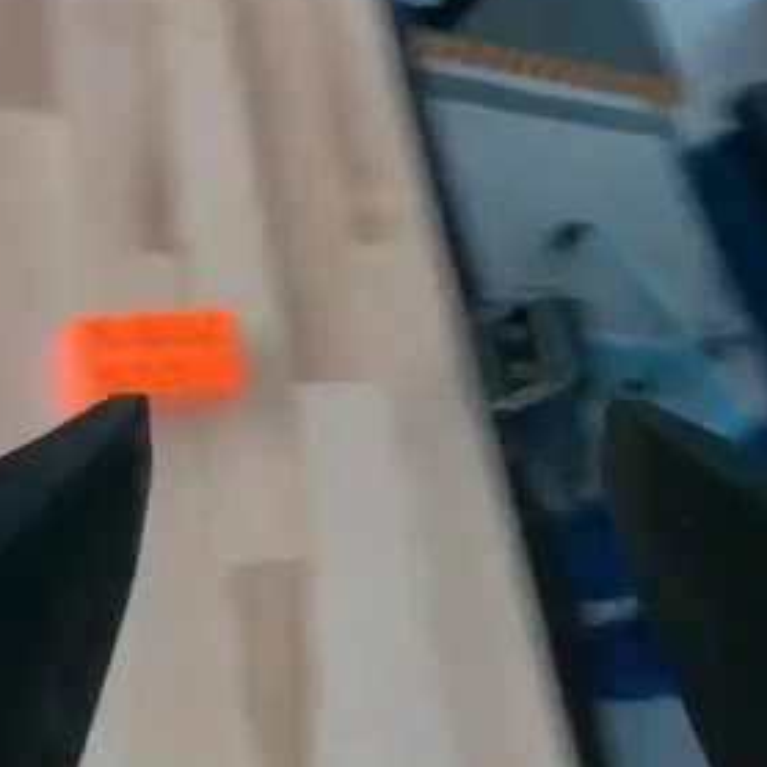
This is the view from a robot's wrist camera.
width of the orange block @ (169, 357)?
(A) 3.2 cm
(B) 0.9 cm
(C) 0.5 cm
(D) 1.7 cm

(A)

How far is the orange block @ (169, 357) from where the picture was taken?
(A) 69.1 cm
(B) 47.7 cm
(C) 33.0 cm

(C)

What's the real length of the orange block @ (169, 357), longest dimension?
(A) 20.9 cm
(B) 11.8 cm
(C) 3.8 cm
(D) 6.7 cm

(D)

